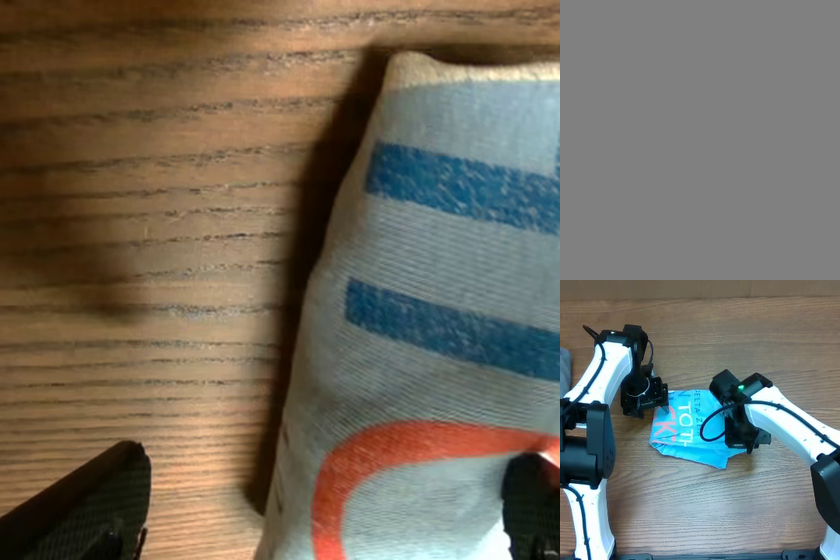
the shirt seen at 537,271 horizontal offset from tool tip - right by 0.034 m
